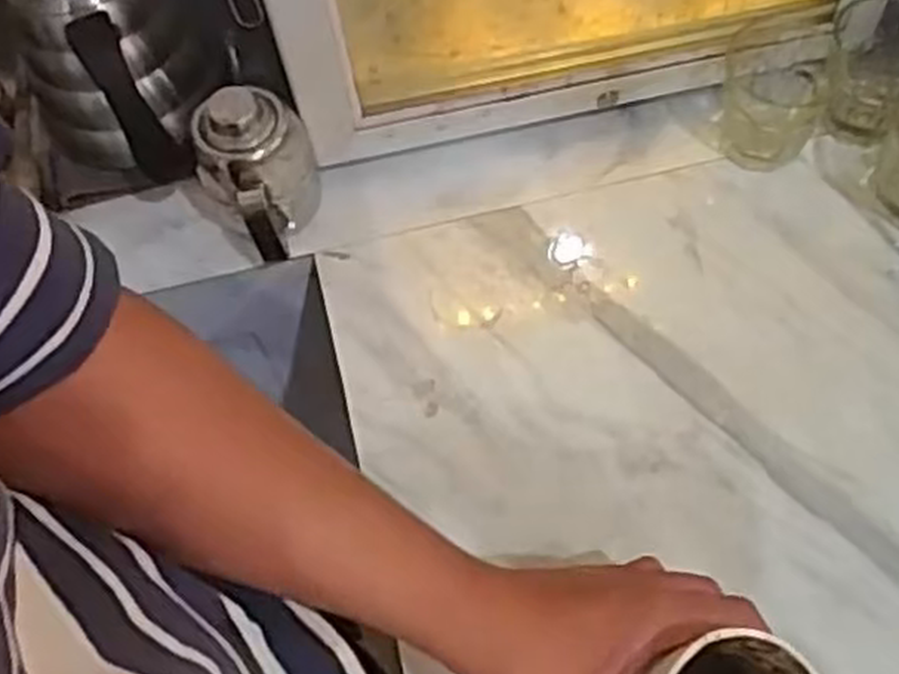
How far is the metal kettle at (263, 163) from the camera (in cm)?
63.1
